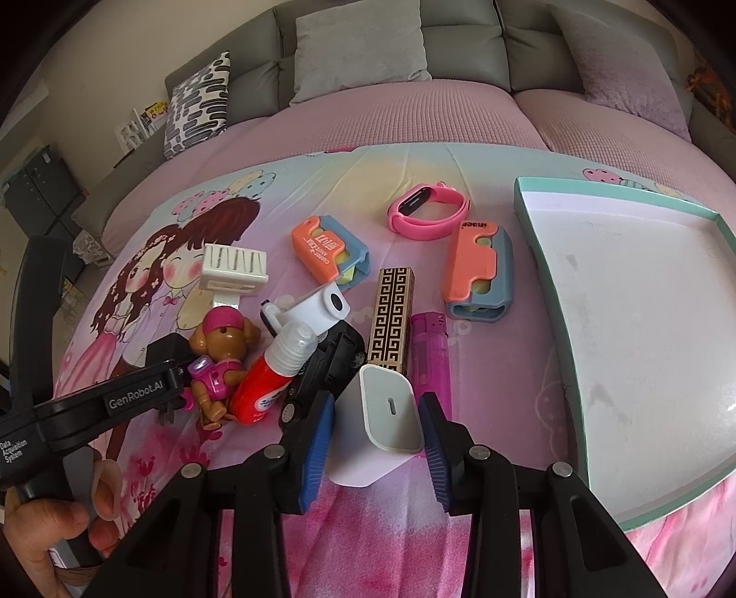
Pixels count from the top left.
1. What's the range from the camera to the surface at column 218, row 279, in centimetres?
17.8 cm.
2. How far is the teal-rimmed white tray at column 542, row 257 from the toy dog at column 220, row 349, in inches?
7.9 in.
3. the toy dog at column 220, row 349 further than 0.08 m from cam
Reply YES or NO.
YES.
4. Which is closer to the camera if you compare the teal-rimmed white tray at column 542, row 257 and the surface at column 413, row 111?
The teal-rimmed white tray at column 542, row 257.
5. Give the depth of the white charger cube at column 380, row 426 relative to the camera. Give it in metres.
0.101 m.
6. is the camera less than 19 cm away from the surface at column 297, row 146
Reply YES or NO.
NO.
